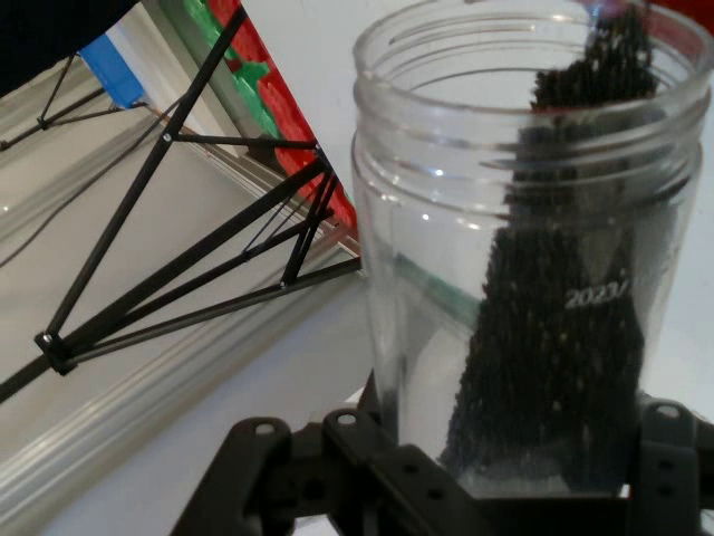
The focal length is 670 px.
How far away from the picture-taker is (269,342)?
44.56 inches

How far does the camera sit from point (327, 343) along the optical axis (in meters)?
1.06

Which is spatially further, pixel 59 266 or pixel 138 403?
pixel 59 266

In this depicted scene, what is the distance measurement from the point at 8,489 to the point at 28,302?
3.070ft

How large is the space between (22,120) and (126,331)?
93.00 inches

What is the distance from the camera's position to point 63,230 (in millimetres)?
2167

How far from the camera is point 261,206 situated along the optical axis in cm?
92.1

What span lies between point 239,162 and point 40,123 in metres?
1.58

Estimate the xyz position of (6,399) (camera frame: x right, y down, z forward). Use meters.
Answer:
(-0.447, 0.167, 0.868)

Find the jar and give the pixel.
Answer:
(526, 256)

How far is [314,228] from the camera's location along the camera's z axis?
89.1 centimetres

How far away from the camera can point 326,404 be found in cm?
94.5

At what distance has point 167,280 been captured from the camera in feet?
2.94

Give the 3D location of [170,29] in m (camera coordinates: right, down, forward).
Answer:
(-0.324, -0.415, 1.180)

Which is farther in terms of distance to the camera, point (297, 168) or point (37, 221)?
point (37, 221)

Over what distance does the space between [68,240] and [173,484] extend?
4.328 feet

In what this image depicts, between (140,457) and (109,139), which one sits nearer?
(140,457)

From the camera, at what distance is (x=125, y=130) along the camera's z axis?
2641 mm
